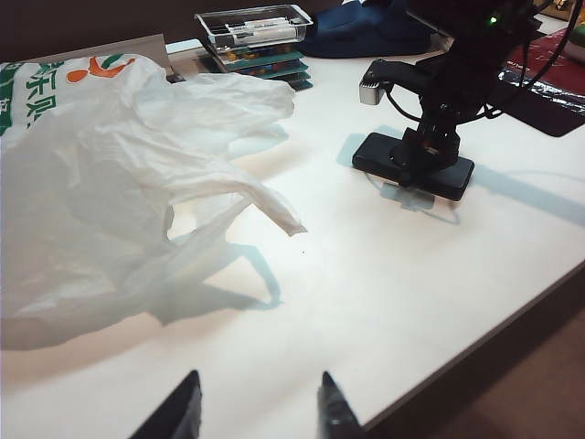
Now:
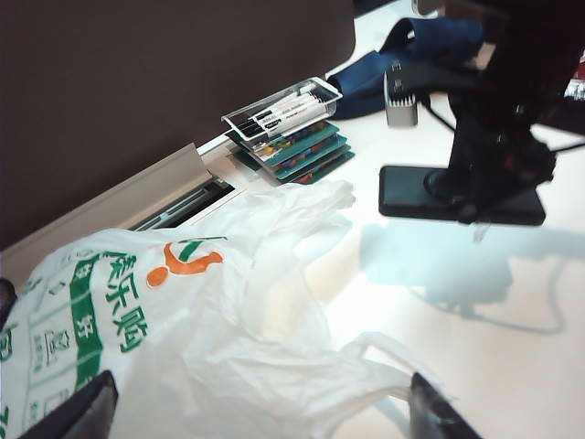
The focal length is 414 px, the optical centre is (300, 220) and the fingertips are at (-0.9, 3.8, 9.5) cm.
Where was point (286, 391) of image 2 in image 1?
[157, 166]
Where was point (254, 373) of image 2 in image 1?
[133, 147]
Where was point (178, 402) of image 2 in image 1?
[65, 175]
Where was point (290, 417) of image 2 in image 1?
[152, 185]
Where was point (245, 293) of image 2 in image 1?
[145, 84]
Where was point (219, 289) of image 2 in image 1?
[124, 81]
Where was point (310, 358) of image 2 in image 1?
[186, 150]
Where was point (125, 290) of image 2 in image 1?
[45, 81]
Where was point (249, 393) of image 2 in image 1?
[124, 160]
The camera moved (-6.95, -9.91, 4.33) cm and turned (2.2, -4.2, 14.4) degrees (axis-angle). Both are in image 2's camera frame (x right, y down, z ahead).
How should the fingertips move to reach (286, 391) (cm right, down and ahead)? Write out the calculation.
Match in image 1: (157, 166)
Lens distortion: small
Corrected for the turn = (157, 166) rotated by (-2.2, 4.2, -14.4) degrees = (184, 215)
Disparity in y = 215 - 391 = -176 px
Pixels from centre = 215 - 220 = -5 px
Depth = (focal length * move down - pixels from centre * move ahead) / disparity = (414 * (-9.91) - (-5) * 4.33) / (-176) = (-4102.74 - (-21.65)) / (-176) = -4081.09 / (-176) = 23.2 cm
Right of the camera = (x - centre x) * depth / focal length = (286 - 300) * 23.2 / 414 = -0.8 cm
Down from the camera = (y - centre y) * depth / focal length = (391 - 220) * 23.2 / 414 = 9.6 cm
Offset = (right, down, depth) - fingertips = (-0.8, 9.6, 23.2) - (-0.9, 3.8, 9.5) = (0.1, 5.8, 13.7) cm
Between the fingers? no
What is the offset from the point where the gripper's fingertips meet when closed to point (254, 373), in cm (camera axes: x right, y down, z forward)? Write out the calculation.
Match in image 1: (133, 147)
Lens distortion: small
Corrected for the turn = (133, 147) rotated by (-2.2, 4.2, -14.4) degrees = (157, 204)
Disparity in y = 204 - 373 = -169 px
Pixels from centre = 204 - 220 = -16 px
Depth = (focal length * move down - pixels from centre * move ahead) / disparity = (414 * (-9.91) - (-16) * 4.33) / (-169) = (-4102.74 - (-69.28)) / (-169) = -4033.46 / (-169) = 23.9 cm
Right of the camera = (x - centre x) * depth / focal length = (254 - 300) * 23.9 / 414 = -2.7 cm
Down from the camera = (y - centre y) * depth / focal length = (373 - 220) * 23.9 / 414 = 8.8 cm
Offset = (right, down, depth) - fingertips = (-2.7, 8.8, 23.9) - (-0.9, 3.8, 9.5) = (-1.8, 5.0, 14.4) cm
Between the fingers? no
